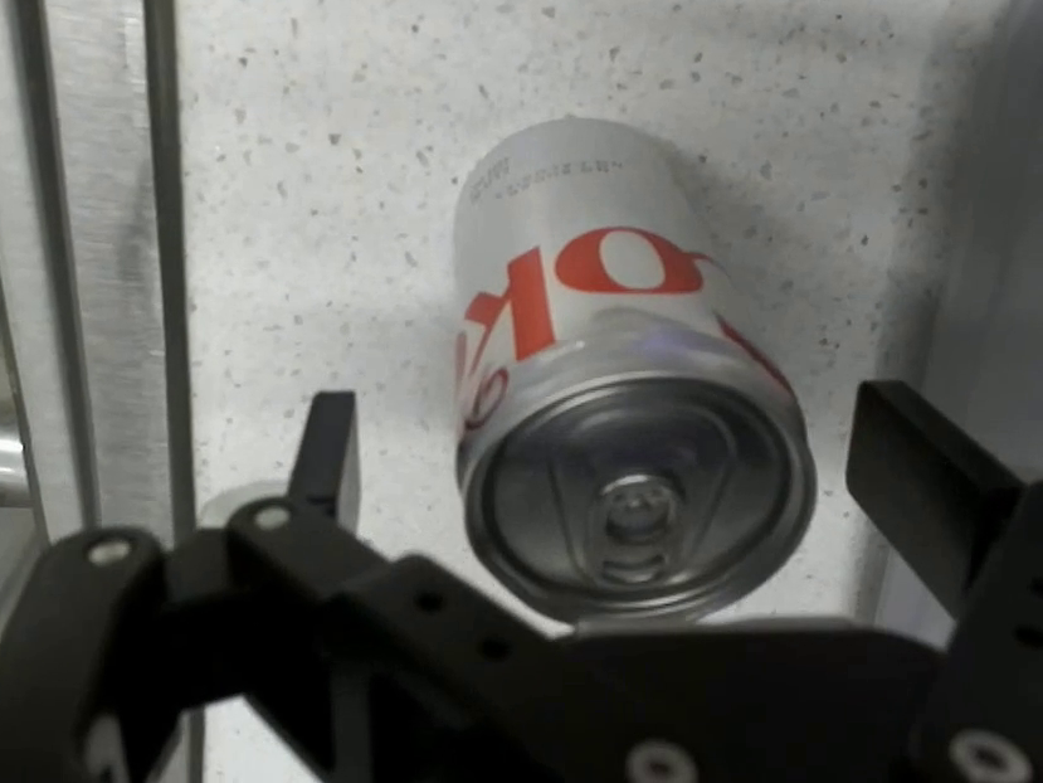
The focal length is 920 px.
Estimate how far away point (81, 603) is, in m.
0.097
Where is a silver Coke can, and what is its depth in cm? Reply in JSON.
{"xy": [625, 368], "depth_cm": 13.1}
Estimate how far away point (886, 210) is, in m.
0.228
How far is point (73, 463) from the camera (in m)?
0.279
